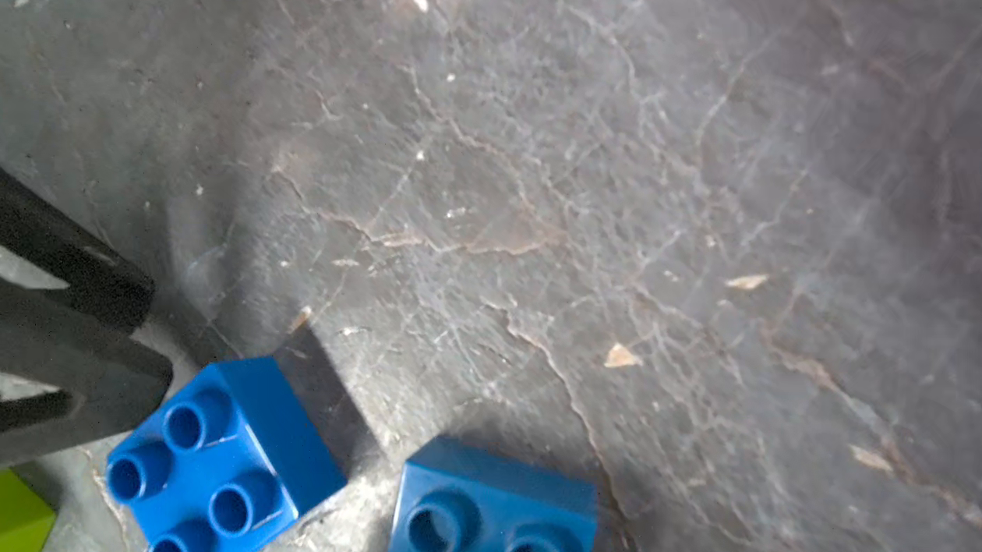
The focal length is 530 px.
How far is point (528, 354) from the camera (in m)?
0.102
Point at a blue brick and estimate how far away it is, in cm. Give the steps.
Position in the image: (225, 467)
Edge pixels: (164, 403), (269, 542)
Apparent size = sqrt((269 - 164)**2 + (542 - 403)**2) = 174 px
Actual size ~ 3.0 cm
Depth = focal length * actual size / apparent size = 530 * 3.0 / 174 = 9.1 cm
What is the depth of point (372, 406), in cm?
11.0
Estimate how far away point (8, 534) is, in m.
0.121
